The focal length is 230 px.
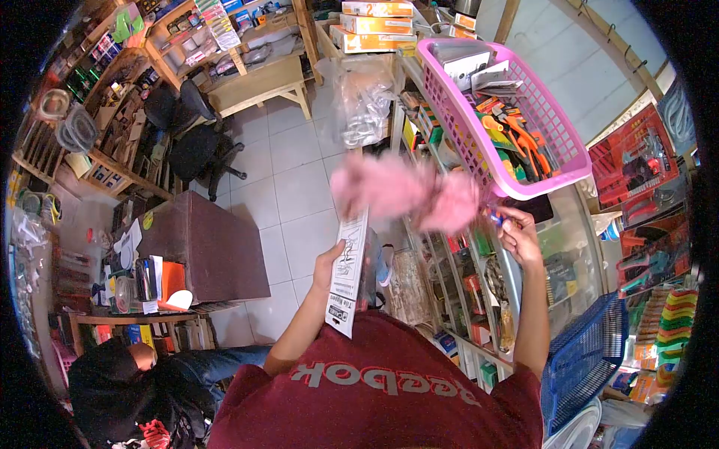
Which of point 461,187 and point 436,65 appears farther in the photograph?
point 436,65

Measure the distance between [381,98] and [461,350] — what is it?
118.0 cm

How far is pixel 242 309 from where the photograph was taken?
1.427 metres

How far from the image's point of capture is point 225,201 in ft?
5.448

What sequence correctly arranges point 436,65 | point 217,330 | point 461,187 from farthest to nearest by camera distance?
point 217,330
point 436,65
point 461,187

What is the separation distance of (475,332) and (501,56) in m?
0.926

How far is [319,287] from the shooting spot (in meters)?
0.385

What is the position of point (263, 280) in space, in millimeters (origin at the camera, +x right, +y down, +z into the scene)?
(-609, 361, 1378)

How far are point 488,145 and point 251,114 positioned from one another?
2.179 m

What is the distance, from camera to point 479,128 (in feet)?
1.021

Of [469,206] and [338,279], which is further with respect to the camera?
[338,279]

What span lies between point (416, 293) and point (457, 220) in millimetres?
975

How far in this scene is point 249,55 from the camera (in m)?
1.488

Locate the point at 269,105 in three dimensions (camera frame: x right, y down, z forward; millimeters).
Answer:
(-853, -1160, 1888)

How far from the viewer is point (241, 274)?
1.191 meters

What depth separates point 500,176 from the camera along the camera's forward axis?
11.52 inches

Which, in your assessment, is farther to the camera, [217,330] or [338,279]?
[217,330]

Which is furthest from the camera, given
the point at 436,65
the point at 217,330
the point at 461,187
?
the point at 217,330

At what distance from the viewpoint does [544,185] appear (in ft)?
0.921

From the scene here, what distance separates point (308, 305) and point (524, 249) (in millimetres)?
412

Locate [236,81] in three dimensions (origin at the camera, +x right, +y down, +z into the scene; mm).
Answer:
(-1049, -1244, 1497)

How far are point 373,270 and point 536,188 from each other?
549mm

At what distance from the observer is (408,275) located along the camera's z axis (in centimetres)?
122.4
